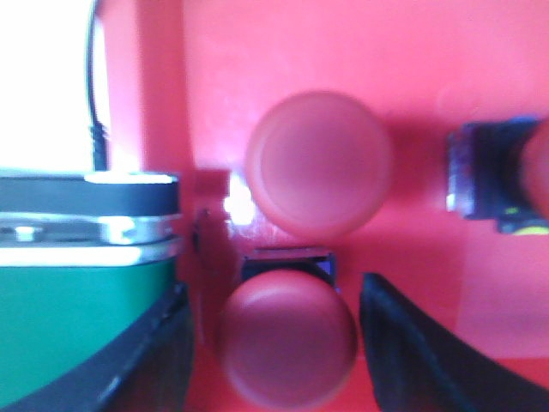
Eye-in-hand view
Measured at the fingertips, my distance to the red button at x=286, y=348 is 11 millimetres.
